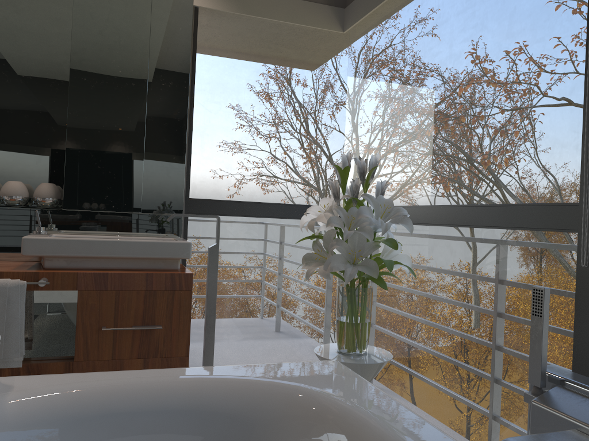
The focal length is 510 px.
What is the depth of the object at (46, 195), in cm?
273.8
